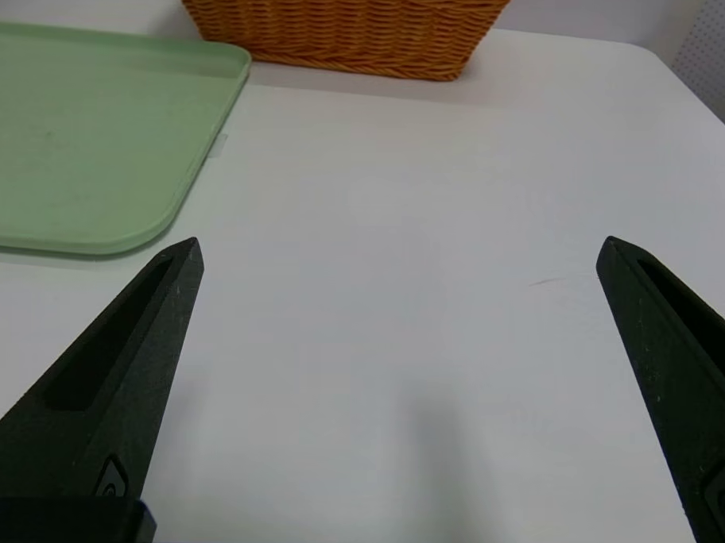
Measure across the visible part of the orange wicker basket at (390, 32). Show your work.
Physical size ≈ 23.8 cm
Opposite edges: (200, 34), (485, 34)
Size in the image = 485 - 200 = 285 px
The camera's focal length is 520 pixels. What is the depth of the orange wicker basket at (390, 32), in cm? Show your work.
Distance = focal length · physical size / size in the image = 520 · 23.8 / 285 = 43.4 cm
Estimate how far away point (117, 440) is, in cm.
8.1
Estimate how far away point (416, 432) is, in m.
0.19
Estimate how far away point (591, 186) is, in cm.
34.5
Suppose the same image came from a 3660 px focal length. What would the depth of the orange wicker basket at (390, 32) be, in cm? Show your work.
Distance = focal length · physical size / size in the image = 3660 · 23.8 / 285 = 305.6 cm
